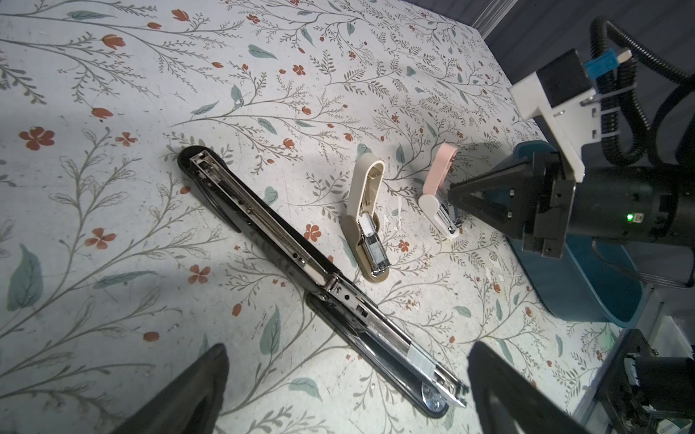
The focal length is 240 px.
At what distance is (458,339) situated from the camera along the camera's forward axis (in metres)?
0.254

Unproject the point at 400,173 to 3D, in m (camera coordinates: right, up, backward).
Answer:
(0.068, 0.051, -0.312)

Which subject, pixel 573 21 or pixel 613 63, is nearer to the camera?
pixel 613 63

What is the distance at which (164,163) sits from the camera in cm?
19.4

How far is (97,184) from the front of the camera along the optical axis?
6.68 inches

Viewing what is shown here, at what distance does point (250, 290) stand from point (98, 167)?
0.135 meters

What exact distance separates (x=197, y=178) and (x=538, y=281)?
411 millimetres

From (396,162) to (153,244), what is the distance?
0.855 ft

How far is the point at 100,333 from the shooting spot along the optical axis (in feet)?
0.470

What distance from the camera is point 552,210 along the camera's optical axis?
19.7cm

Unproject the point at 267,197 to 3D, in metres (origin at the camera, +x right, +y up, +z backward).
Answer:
(-0.073, 0.016, -0.221)

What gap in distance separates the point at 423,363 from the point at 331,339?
75 mm

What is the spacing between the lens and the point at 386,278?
9.33 inches

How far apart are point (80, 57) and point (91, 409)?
0.240 meters

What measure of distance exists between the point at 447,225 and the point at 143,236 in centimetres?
29.5

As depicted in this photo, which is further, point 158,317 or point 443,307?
point 443,307

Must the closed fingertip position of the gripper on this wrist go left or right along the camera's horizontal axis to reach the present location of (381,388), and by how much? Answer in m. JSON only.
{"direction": "right", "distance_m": 0.028}

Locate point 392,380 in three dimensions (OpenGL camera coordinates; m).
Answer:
(0.037, -0.128, -0.204)

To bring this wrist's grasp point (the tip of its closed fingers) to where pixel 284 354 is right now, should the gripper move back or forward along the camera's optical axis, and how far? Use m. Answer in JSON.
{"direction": "forward", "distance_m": 0.086}

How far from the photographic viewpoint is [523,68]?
0.658 metres

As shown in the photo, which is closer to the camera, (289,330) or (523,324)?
(289,330)

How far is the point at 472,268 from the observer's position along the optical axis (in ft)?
0.996

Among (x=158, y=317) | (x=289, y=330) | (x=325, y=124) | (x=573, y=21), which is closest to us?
(x=158, y=317)

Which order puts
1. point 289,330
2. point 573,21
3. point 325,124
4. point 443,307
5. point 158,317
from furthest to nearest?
point 573,21 > point 325,124 > point 443,307 > point 289,330 > point 158,317

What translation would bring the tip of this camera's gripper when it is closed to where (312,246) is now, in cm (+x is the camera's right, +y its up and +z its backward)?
(-2.8, 2.9, -10.2)

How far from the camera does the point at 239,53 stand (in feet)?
0.889

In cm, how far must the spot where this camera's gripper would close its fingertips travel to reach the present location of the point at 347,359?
11.9
